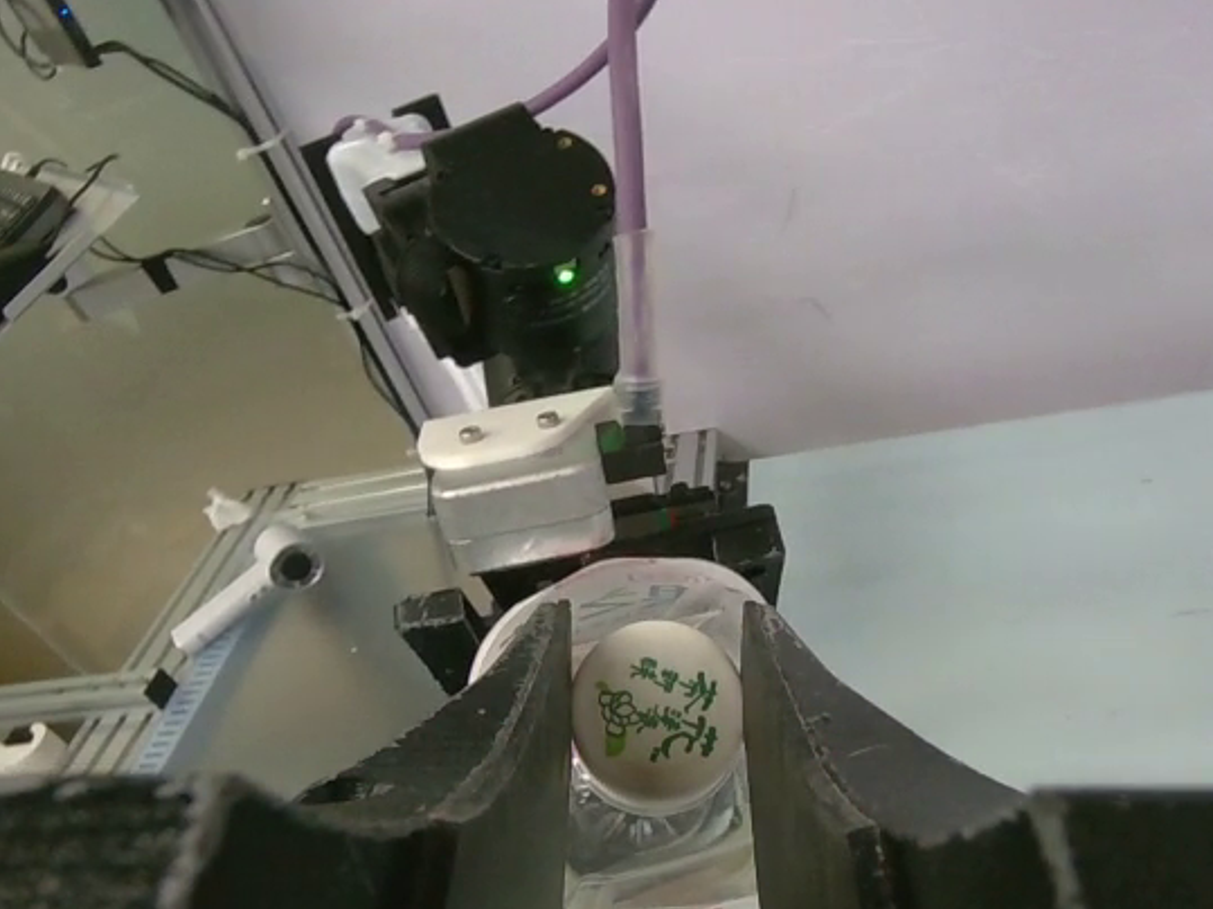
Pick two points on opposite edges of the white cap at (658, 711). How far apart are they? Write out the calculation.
True size: about 3.1 cm
Edges: (658, 622), (658, 815)
Size in pixels = 815 - 622 = 193 px
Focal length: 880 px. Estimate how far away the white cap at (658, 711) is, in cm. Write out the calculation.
Distance from the camera = focal length * true size / size in pixels = 880 * 3.1 / 193 = 14.1 cm
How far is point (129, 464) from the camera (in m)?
1.153
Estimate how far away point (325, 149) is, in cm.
52.1
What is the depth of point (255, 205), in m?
0.772
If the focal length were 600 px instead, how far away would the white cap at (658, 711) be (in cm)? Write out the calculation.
Distance from the camera = focal length * true size / size in pixels = 600 * 3.1 / 193 = 9.6 cm
